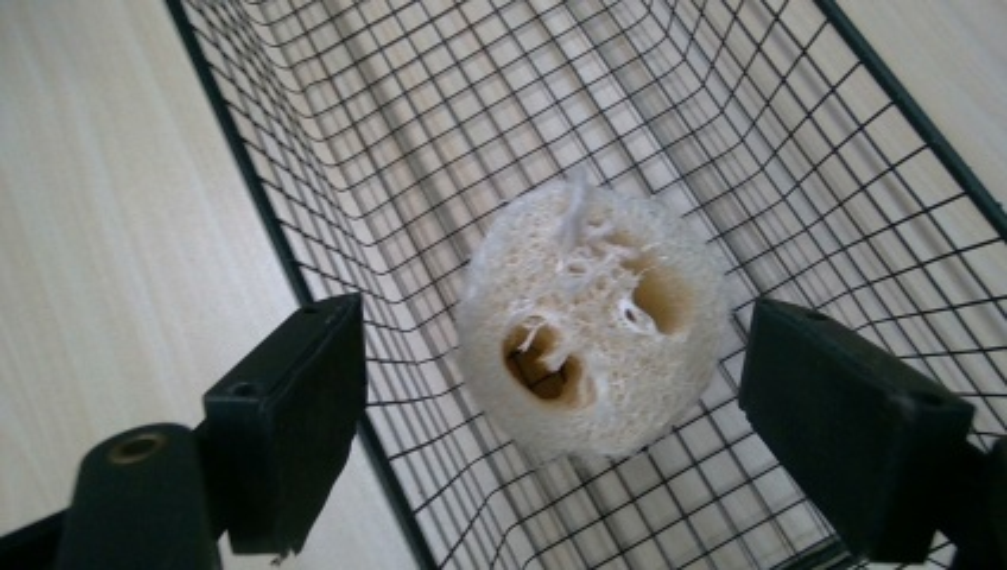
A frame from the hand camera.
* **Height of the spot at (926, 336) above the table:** 0.00 metres.
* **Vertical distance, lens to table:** 0.19 metres.
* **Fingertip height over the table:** 0.08 metres.
